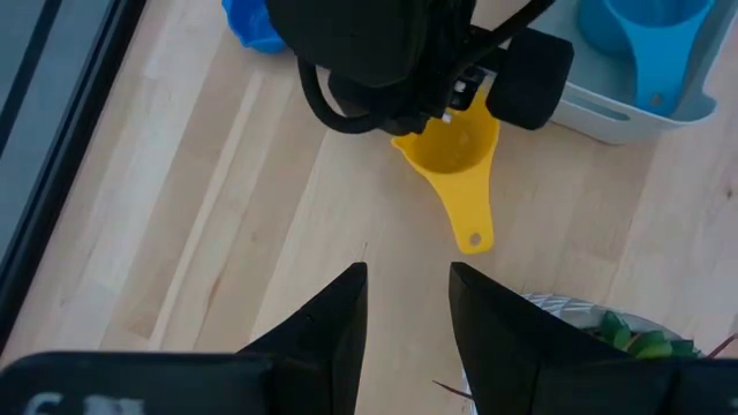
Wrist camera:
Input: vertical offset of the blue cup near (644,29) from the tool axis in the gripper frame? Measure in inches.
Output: Move the gripper 3.5 in up.
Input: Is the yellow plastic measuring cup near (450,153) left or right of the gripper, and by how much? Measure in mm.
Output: That's 59 mm to the right.
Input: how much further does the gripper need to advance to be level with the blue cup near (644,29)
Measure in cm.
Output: Approx. 20.9 cm.
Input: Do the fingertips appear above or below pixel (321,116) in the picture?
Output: The fingertips appear below pixel (321,116) in the picture.
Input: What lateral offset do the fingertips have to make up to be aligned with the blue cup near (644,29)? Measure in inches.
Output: Should be 7.5 in to the right.
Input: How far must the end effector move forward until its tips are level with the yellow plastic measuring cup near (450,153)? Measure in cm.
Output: I'd say 23.4 cm.
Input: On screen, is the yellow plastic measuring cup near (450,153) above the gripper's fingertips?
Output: Yes.
